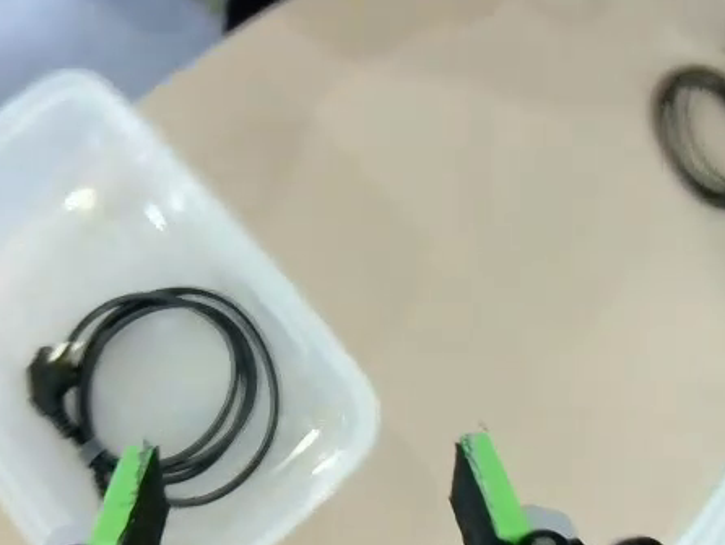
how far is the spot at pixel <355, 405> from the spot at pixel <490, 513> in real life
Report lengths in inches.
My estimate is 8.6 inches.
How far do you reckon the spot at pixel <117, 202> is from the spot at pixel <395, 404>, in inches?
roughly 10.7 inches
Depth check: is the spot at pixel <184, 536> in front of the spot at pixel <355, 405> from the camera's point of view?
no
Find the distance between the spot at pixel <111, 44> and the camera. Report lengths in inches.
Somewhere near 59.5 inches.
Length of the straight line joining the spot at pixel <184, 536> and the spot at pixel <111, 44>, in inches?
Close to 60.3 inches.
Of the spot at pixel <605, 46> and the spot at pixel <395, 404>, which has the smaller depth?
The spot at pixel <395, 404>, I think.
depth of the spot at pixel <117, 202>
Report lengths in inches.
17.5 inches.
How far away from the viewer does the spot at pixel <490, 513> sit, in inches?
Estimated at 4.4 inches.
